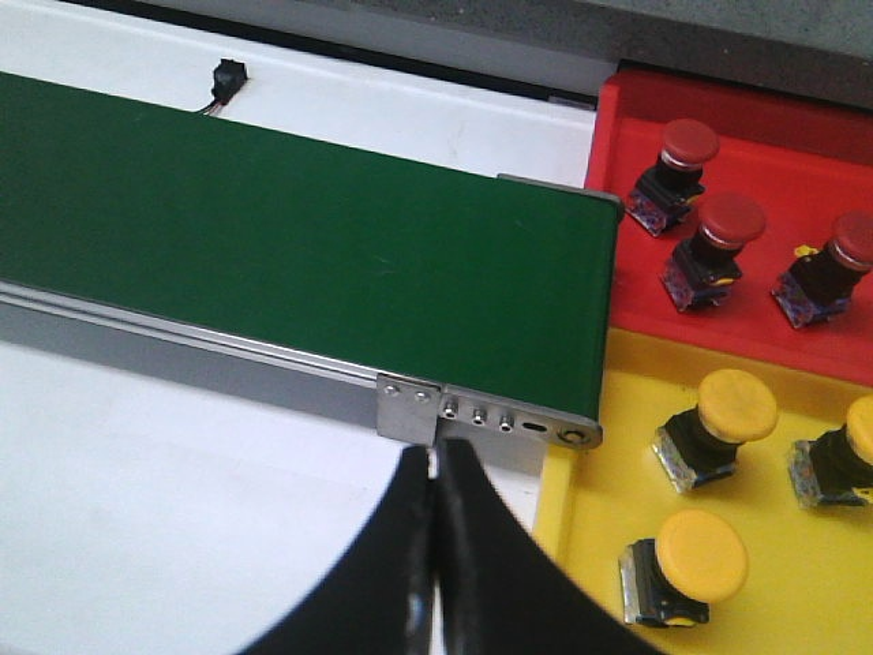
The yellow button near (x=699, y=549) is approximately 0.036 m in width.
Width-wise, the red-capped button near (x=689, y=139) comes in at 0.034 m.
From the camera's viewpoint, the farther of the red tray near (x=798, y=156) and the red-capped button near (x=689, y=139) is the red tray.
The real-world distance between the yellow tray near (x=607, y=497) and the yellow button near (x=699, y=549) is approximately 0.090 m.
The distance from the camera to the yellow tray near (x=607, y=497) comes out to 0.371 m.
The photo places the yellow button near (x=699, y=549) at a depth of 0.282 m.
